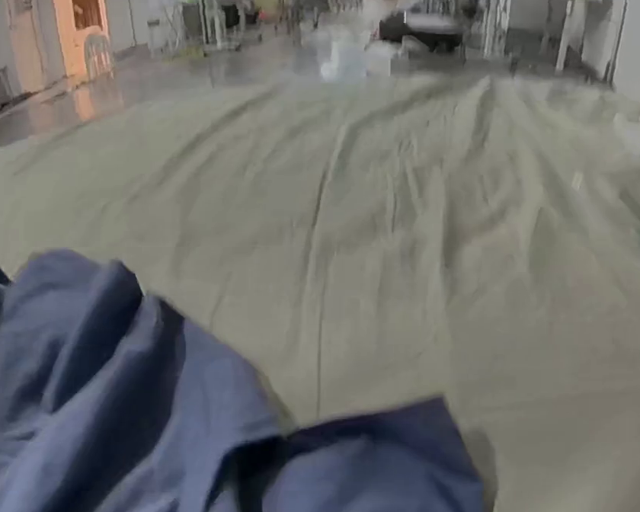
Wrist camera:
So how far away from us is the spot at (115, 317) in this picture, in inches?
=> I'd estimate 10.5 inches.
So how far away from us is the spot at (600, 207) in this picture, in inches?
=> I'd estimate 12.8 inches.
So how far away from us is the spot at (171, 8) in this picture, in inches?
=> I'd estimate 197.8 inches.
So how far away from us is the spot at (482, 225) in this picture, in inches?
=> I'd estimate 12.6 inches.
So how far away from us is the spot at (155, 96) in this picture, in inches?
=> I'd estimate 33.2 inches.
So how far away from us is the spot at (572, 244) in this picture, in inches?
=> I'd estimate 11.4 inches.
